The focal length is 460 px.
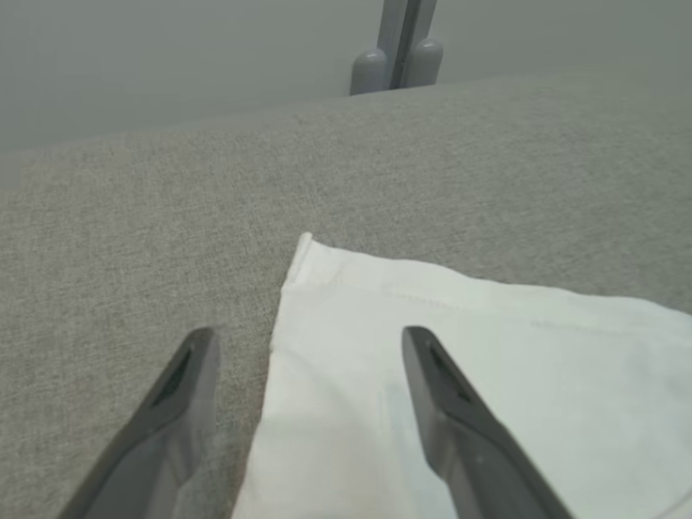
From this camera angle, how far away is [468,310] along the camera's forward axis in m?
0.156

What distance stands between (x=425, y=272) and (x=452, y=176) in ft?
0.188

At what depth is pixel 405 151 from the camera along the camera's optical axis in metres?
0.211

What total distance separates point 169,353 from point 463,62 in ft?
1.707

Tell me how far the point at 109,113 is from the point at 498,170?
0.381 metres

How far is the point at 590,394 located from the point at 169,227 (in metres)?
0.151

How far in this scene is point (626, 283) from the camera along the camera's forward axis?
17.1 cm

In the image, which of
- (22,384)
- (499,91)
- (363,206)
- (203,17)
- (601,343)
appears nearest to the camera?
(22,384)

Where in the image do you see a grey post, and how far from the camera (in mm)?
(399,52), 500 mm

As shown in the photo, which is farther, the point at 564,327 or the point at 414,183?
the point at 414,183

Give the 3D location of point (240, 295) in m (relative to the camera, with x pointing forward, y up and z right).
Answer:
(0.152, -0.012, -0.035)

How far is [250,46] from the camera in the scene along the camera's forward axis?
432 millimetres

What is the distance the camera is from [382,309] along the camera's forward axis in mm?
154

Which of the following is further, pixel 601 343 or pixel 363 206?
pixel 363 206

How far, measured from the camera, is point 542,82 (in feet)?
0.892

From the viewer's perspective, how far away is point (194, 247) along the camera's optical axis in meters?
0.163

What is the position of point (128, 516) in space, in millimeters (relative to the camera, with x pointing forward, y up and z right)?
(62, -37, -31)

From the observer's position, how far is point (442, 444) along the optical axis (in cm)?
7.8
